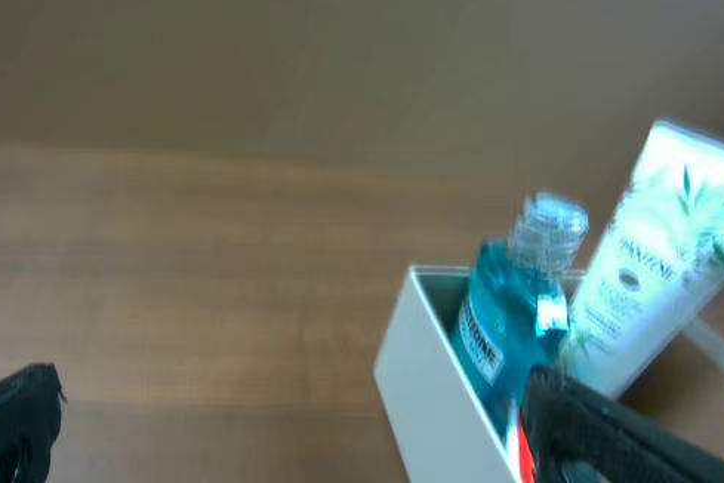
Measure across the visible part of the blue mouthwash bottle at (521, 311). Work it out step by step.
Real size ≈ 5.7 cm
Edges: (468, 292), (567, 329)
Size in the image = √((567 − 468)² + (329 − 292)²) = 106 px
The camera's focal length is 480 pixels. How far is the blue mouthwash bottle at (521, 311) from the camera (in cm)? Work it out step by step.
Depth = focal length × real size / size in the image = 480 × 5.7 / 106 = 25.8 cm
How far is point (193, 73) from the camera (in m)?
0.570
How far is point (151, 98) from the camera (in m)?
0.583
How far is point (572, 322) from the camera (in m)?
0.318
